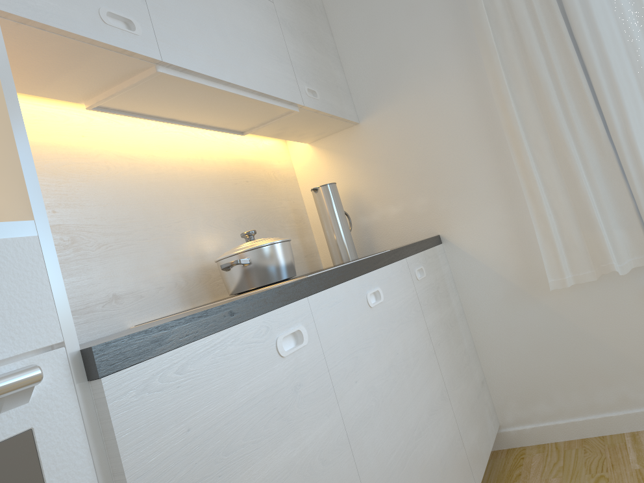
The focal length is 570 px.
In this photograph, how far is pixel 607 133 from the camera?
7.21ft

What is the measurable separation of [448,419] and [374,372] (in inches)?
22.3

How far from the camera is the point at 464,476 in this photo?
188 centimetres

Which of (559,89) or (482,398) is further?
(482,398)

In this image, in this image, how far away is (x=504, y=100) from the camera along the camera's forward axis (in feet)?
7.59

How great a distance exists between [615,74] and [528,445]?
5.03ft

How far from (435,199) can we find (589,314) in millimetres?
774

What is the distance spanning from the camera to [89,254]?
5.01 ft

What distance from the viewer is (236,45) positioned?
175cm

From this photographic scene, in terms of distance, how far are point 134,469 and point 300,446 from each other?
16.2 inches

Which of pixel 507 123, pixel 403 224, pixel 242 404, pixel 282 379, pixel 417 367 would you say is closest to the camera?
pixel 242 404

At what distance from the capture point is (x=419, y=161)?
2.56 metres

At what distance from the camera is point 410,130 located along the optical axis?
2558mm

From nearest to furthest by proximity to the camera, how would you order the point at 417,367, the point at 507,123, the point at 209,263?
the point at 417,367 < the point at 209,263 < the point at 507,123

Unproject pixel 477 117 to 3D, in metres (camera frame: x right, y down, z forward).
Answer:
(0.67, -0.53, 2.44)

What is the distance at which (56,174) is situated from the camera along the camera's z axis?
1496 millimetres

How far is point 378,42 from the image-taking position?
2584mm

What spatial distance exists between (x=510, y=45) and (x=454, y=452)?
1569 millimetres

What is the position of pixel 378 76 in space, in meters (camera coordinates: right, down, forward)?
(0.26, -0.76, 2.60)

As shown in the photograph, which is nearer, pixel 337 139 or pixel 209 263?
pixel 209 263

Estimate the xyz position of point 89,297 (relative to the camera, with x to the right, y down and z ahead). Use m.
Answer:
(-0.60, 0.14, 1.49)

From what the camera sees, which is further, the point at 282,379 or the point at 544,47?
the point at 544,47

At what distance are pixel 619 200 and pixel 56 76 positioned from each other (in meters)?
1.96
